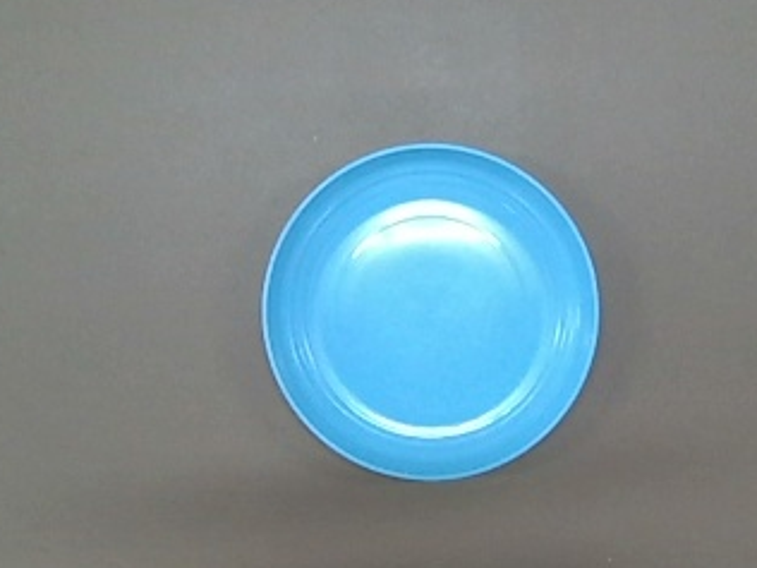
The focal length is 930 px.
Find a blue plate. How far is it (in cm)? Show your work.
Position in the image: (430, 307)
Edges: (262, 312), (600, 312)
Size in the image = 600 - 262 = 338 px
True size ≈ 19.8 cm
Distance from the camera = focal length * true size / size in the image = 930 * 19.8 / 338 = 54.5 cm
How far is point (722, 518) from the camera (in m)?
0.590
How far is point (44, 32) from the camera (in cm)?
54.0
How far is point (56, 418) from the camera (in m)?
0.572
